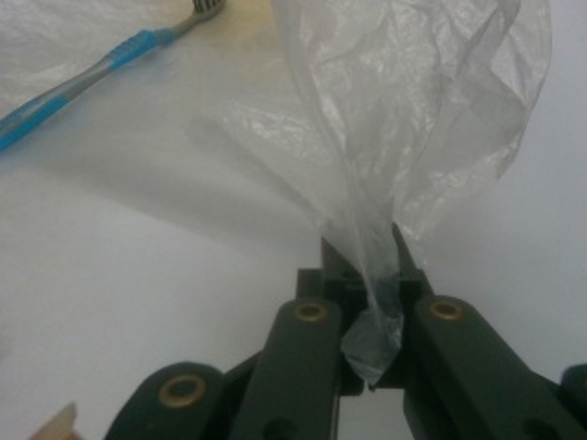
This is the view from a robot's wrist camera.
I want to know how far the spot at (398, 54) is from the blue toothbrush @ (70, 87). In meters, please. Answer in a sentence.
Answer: A string stretched from the spot at (398, 54) to the blue toothbrush @ (70, 87) would measure 0.189 m.
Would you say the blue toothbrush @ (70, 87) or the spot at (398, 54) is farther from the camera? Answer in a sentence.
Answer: Of the blue toothbrush @ (70, 87) and the spot at (398, 54), the one sitting further away is the blue toothbrush @ (70, 87).
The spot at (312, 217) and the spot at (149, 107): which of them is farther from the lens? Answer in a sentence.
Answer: When the spot at (312, 217) and the spot at (149, 107) are compared by camera distance, the farther is the spot at (149, 107).
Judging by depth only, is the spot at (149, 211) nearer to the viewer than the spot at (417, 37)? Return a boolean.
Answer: false
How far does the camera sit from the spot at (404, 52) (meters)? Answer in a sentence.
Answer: The photo places the spot at (404, 52) at a depth of 0.158 m.
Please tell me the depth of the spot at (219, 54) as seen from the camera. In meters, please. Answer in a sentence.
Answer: The distance between the lens and the spot at (219, 54) is 0.252 m.
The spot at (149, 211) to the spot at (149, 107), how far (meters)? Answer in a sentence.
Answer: The spot at (149, 211) and the spot at (149, 107) sit about 0.070 m from each other.
